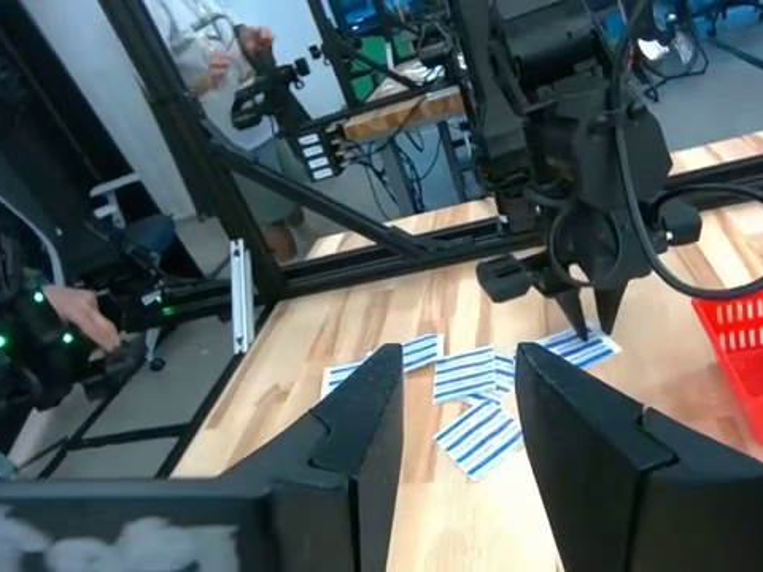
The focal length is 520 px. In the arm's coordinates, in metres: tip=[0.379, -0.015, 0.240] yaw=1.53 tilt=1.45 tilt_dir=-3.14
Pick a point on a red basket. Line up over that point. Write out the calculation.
Red basket: pixel (762, 326)
Where the gripper would land: below the image
Gap right in the image ≈ 0.186 m
Gap up in the image ≈ 0.245 m
Image right, in the arm's axes = (cos(yaw), sin(yaw)) = (cos(1.53), sin(1.53)) = (0.041, 0.999)
Image up, in the arm's axes = (-sin(yaw), cos(yaw)) = (-0.999, 0.041)
Move = gap right * image right + gap up * image up = 0.186 * (0.041, 0.999) + 0.245 * (-0.999, 0.041) = (-0.237, 0.196) m
Goal = tip + move = (0.379, -0.015) + (-0.237, 0.196) = (0.142, 0.181) m
Length of the move = sqrt((-0.237)^2 + 0.196^2) = 0.308 m
Lined up to begin with (within 0.02 m)? 0.308 >= 0.02, so no
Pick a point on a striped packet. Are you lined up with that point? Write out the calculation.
Striped packet: pixel (600, 351)
Where the gripper would land: below the image
Gap right in the image ≈ 0.071 m
Gap up in the image ≈ 0.291 m
Image right, in the arm's axes = (cos(yaw), sin(yaw)) = (cos(1.53), sin(1.53)) = (0.041, 0.999)
Image up, in the arm's axes = (-sin(yaw), cos(yaw)) = (-0.999, 0.041)
Move = gap right * image right + gap up * image up = 0.071 * (0.041, 0.999) + 0.291 * (-0.999, 0.041) = (-0.288, 0.083) m
Goal = tip + move = (0.379, -0.015) + (-0.288, 0.083) = (0.091, 0.068) m
Length of the move = sqrt((-0.288)^2 + 0.083^2) = 0.300 m
Lined up (within 0.02 m)? 0.300 >= 0.02, so no
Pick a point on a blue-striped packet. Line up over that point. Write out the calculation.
Blue-striped packet: pixel (482, 437)
Where the gripper would land: below the image
Gap right in the image ≈ -0.044 m
Gap up in the image ≈ 0.225 m
Image right, in the arm's axes = (cos(yaw), sin(yaw)) = (cos(1.53), sin(1.53)) = (0.041, 0.999)
Image up, in the arm's axes = (-sin(yaw), cos(yaw)) = (-0.999, 0.041)
Move = gap right * image right + gap up * image up = -0.044 * (0.041, 0.999) + 0.225 * (-0.999, 0.041) = (-0.227, -0.035) m
Goal = tip + move = (0.379, -0.015) + (-0.227, -0.035) = (0.152, -0.050) m
Length of the move = sqrt((-0.227)^2 + (-0.035)^2) = 0.230 m
Lined up to begin with (within 0.02 m)? 0.230 >= 0.02, so no
